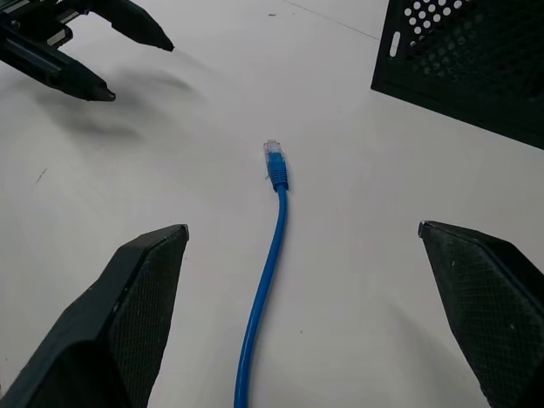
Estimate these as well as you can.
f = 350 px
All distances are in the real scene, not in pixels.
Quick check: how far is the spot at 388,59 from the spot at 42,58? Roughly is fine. ~24 cm
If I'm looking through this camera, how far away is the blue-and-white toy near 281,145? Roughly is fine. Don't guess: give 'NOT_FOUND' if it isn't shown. NOT_FOUND
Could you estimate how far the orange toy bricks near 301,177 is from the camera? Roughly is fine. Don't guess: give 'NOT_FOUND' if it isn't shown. NOT_FOUND
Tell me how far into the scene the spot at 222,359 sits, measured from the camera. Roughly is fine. ~15 cm
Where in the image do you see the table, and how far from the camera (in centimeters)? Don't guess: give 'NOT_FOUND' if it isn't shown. 344,255, 18 cm
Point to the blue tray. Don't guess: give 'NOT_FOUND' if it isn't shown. NOT_FOUND
